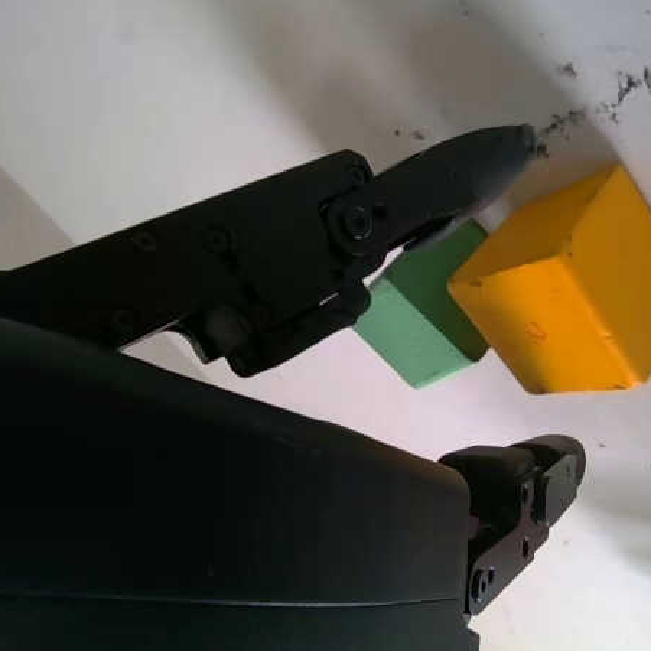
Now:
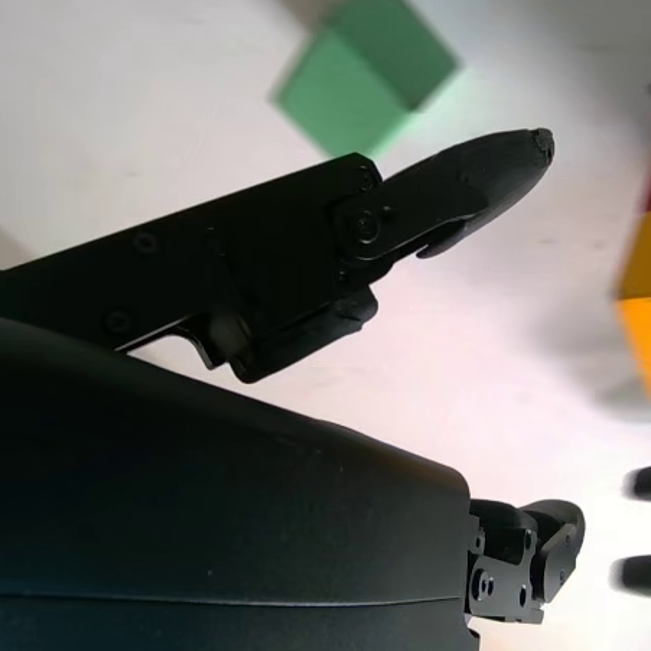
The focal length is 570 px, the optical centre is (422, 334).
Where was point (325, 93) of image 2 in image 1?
[383, 325]
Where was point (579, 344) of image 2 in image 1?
[626, 528]
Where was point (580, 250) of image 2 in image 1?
[636, 464]
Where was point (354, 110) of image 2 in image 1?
[410, 346]
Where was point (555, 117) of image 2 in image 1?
hidden
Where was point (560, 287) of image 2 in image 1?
[611, 483]
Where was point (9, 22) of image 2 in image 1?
[112, 135]
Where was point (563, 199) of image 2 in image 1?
[623, 423]
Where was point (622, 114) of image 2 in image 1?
out of view
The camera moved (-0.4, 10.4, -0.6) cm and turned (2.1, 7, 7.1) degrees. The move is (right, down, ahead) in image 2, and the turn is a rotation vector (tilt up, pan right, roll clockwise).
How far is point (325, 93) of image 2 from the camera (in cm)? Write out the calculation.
Same point in image 1: (383, 325)
Lens distortion: small
With the camera's turn undone = (383, 325) rotated by (-2.1, -7, -7.1) degrees = (313, 355)
Parallax in y = 355 - 93 = 262 px
Pixels from centre = 355 - 334 = 21 px
Depth = (focal length * move down - pixels from centre * move ahead) / parallax = (570 * 10.4 - 21 * (-0.6)) / 262 = (5928 - (-12.6)) / 262 = 5940.6 / 262 = 22.7 cm
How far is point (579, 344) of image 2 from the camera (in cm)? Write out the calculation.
Same point in image 1: (626, 528)
Lens distortion: small
With the camera's turn undone = (626, 528) rotated by (-2.1, -7, -7.1) degrees = (575, 522)
Parallax in y = 522 - 344 = 178 px
Pixels from centre = 522 - 334 = 188 px
Depth = (focal length * move down - pixels from centre * move ahead) / parallax = (570 * 10.4 - 188 * (-0.6)) / 178 = (5928 - (-112.8)) / 178 = 6040.8 / 178 = 33.9 cm
